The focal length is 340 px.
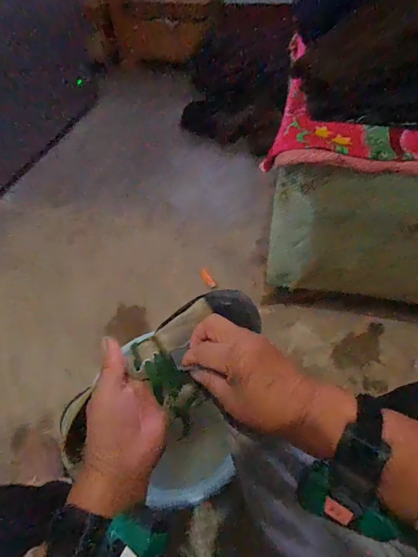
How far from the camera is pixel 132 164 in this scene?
1.03m

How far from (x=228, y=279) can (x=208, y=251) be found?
11.3cm

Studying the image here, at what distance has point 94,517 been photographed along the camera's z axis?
26.5 centimetres

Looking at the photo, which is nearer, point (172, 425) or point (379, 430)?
point (379, 430)

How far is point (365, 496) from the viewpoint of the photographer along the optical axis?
0.27 meters

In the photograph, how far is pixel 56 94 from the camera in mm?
885

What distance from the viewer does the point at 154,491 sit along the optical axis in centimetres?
29.1

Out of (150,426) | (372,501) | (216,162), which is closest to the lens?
(372,501)

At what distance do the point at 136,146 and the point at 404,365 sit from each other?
949 millimetres

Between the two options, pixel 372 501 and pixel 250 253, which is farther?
pixel 250 253

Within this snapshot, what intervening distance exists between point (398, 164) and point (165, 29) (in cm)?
68.7

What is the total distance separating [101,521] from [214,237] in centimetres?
88.8

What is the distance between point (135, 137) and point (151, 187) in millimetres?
149

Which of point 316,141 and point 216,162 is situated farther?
point 216,162

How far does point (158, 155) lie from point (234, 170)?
0.775 ft

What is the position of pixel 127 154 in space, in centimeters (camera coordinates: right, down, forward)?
(-24.4, -37.3, 101.2)

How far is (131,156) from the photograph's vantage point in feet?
3.33

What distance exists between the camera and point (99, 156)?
992 mm

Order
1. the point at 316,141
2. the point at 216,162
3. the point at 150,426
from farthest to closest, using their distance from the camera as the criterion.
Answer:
1. the point at 216,162
2. the point at 316,141
3. the point at 150,426

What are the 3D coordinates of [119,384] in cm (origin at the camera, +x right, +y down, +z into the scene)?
(-8.4, 10.0, 31.7)

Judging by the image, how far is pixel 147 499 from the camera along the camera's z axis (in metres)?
0.28

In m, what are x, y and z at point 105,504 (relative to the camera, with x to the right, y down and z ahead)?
(-0.082, 0.180, 0.268)

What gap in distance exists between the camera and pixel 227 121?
3.124 feet
